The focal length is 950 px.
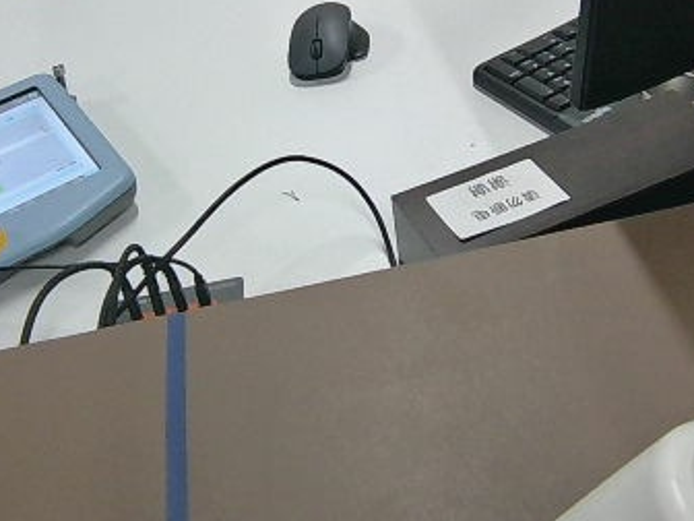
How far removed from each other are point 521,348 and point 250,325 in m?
0.142

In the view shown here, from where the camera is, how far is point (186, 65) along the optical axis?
913 millimetres

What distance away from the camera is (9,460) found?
472 millimetres

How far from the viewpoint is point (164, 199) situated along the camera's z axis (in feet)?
2.521

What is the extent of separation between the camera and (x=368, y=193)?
0.744 m

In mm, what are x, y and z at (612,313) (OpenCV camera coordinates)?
(134, 26, 487)

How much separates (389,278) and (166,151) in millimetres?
355

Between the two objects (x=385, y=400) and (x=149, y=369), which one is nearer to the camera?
(x=385, y=400)

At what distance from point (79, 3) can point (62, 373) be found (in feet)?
2.119

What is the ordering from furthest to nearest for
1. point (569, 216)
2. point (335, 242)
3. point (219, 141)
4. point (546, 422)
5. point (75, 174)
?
1. point (219, 141)
2. point (75, 174)
3. point (335, 242)
4. point (569, 216)
5. point (546, 422)

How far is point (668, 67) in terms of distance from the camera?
22.24 inches

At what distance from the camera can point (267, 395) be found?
47.9 centimetres

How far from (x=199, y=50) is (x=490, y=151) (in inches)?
13.15

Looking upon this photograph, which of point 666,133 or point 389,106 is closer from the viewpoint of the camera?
point 666,133

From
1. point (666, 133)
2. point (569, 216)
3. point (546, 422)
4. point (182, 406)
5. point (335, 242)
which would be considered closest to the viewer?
point (546, 422)

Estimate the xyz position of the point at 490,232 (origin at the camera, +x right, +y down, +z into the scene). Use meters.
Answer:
(0.089, -0.017, 0.592)

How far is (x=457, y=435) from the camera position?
0.448 m

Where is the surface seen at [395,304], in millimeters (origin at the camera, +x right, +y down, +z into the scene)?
(26, 23, 511)

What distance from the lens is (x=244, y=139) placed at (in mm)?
816

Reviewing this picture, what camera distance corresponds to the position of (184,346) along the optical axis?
0.508 metres

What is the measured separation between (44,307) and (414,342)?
0.322 meters

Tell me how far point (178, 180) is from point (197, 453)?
36.6cm

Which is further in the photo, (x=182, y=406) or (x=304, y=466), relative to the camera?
(x=182, y=406)
